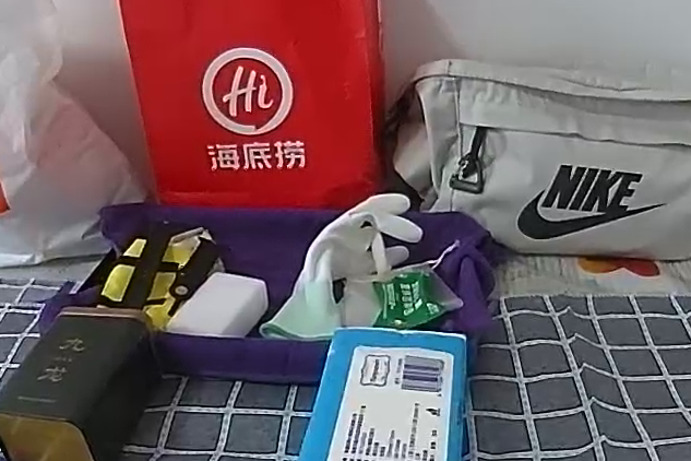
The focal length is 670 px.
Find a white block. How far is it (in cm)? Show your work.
Position in the image: (218, 304)
Endpoints: (184, 301), (267, 308)
Span in pixels = √((267 − 184)² + (308 − 301)²) = 83 px
Actual span ≈ 6.7 cm
Depth = focal length × actual span ÷ span in pixels = 670 × 6.7 ÷ 83 = 54.1 cm
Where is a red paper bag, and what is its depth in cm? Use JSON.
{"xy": [254, 83], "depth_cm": 59.0}
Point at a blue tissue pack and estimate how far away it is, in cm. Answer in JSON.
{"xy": [382, 444], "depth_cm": 36.5}
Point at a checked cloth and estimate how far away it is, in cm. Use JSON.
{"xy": [686, 444], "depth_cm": 40.2}
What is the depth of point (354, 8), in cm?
54.2
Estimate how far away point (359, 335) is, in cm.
44.6
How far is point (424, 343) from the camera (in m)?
0.433
